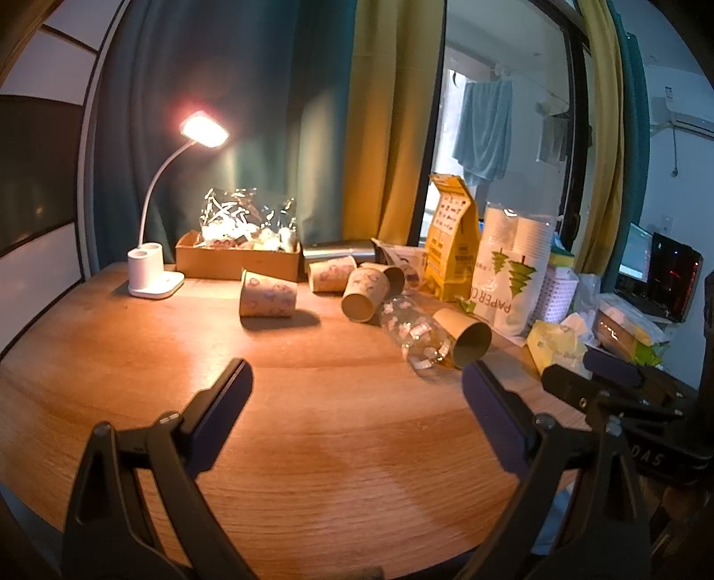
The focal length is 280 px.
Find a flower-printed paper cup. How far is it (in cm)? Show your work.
Location: (263, 295)
Endpoints: (239, 293), (296, 298)
Size in pixels = sqrt((296 - 239)^2 + (298 - 293)^2) = 57 px
Actual size ≈ 8.3 cm
Distance from the camera = focal length * actual size / size in pixels = 280 * 8.3 / 57 = 40.8 cm
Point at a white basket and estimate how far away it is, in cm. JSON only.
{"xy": [556, 295], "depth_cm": 42.3}
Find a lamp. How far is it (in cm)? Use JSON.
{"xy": [150, 280], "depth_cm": 39.0}
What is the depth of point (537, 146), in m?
1.57
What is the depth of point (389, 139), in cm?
52.3
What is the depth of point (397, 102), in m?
0.48
